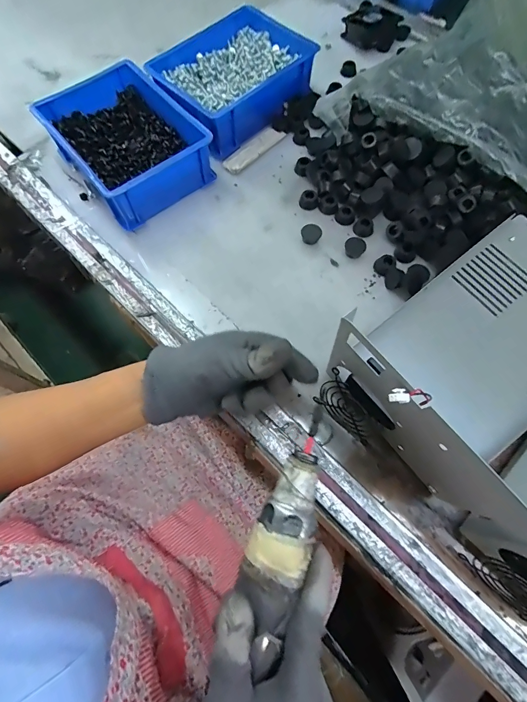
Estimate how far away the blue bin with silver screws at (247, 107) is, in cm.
50.6
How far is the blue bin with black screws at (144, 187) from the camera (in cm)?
46.4
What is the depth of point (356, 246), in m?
0.419
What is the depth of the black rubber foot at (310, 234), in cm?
43.9
